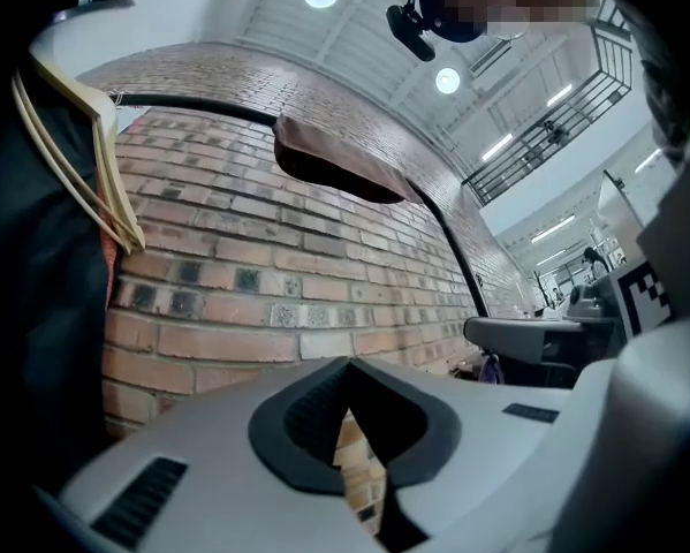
Determine whether the surface at [267, 325] or the surface at [235, 149] is closer to the camera. Answer in a sentence. Of the surface at [267, 325] and the surface at [235, 149], the camera is closer to the surface at [267, 325].
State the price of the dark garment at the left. Can't tell from the photo.
the depth at the surface at [373, 167] (m)? Answer in a sentence. From where the picture was taken, the surface at [373, 167] is about 0.286 metres away.
Work out how far the cloth located at [333, 168] is from the camera's viewpoint. Report lengths in m. Answer in a sentence. From the lens, the cloth located at [333, 168] is about 0.228 metres away.
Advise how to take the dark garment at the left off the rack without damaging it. Support the hanger from the top and lift it gently off the bar, without pulling on the fabric.
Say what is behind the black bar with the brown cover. A brick wall is behind the bar.
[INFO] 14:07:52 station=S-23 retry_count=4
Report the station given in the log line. The station is S-23.
